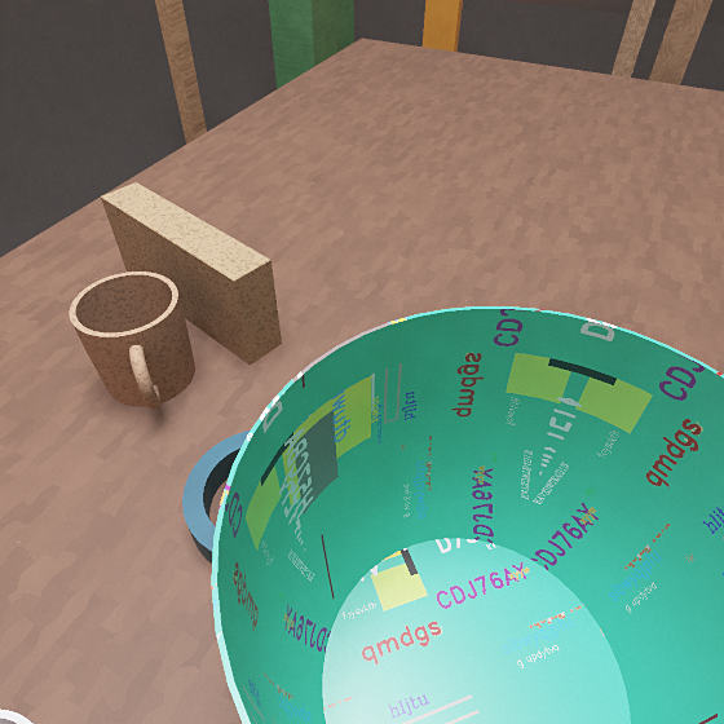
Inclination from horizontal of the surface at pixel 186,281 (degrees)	90°
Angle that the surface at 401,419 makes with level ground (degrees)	86°
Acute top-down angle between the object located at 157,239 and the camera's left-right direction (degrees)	42°
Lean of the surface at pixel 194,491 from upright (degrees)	90°
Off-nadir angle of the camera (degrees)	45°
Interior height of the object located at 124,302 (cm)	8 centimetres
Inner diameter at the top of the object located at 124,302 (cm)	7 centimetres
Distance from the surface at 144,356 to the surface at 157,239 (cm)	13 centimetres
